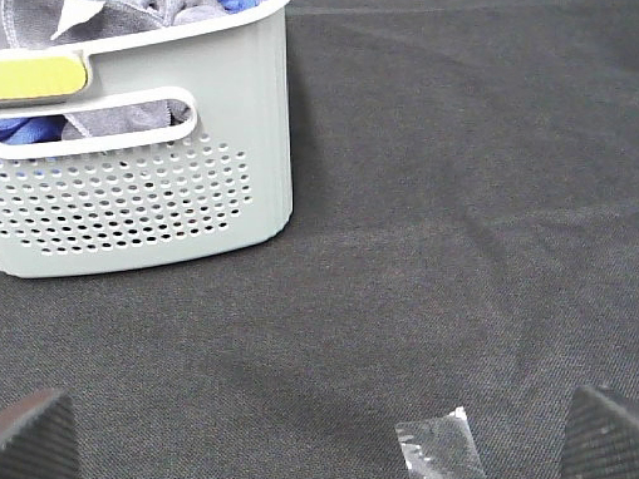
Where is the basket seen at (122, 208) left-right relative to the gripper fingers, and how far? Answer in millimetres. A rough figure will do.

left 127 mm

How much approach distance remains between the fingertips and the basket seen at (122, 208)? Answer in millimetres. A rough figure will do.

298 mm

